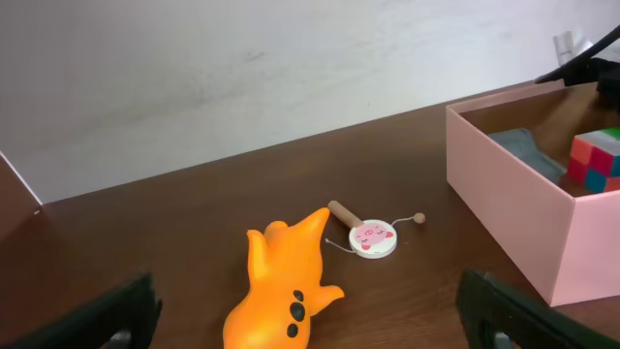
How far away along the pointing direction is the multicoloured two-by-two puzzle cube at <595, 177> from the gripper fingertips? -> 164 millimetres
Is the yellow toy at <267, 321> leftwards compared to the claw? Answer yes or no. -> Yes
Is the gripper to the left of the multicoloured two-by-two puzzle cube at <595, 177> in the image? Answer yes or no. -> Yes
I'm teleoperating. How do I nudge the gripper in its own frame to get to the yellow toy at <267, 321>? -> Left 29 millimetres; down 113 millimetres; forward 79 millimetres
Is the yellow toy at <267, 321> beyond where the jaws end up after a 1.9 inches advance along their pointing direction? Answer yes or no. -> Yes
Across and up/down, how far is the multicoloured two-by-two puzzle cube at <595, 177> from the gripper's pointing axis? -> Right 239 millimetres; down 45 millimetres
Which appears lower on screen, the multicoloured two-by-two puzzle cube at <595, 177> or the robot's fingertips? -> The robot's fingertips
